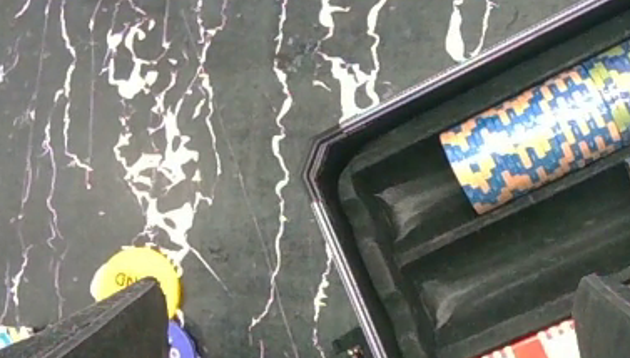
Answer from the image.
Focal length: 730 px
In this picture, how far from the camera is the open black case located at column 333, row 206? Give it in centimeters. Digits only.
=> 31.5
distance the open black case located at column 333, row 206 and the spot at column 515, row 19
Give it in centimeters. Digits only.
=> 12.9
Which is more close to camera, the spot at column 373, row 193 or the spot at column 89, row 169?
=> spot at column 373, row 193
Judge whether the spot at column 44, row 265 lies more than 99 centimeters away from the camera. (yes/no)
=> no
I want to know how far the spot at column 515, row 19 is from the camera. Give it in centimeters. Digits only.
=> 34.5
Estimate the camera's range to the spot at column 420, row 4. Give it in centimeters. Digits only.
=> 36.3
